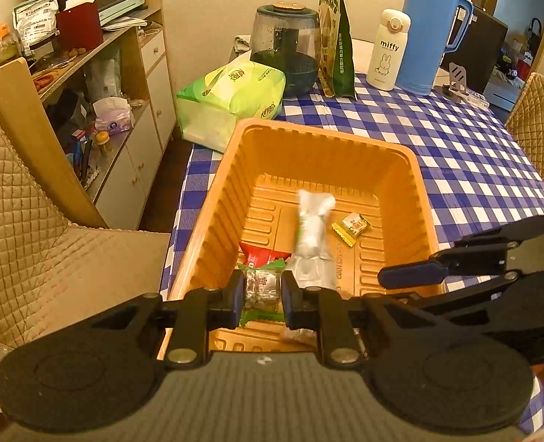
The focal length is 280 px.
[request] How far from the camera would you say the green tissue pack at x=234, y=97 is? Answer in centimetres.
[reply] 31.2 centimetres from the camera.
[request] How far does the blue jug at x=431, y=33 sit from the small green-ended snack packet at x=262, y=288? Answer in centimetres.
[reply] 64.1 centimetres or so.
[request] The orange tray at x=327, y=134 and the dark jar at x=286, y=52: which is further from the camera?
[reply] The dark jar is the farther one.
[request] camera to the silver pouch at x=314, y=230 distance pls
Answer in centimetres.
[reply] The depth is 26.9 centimetres.
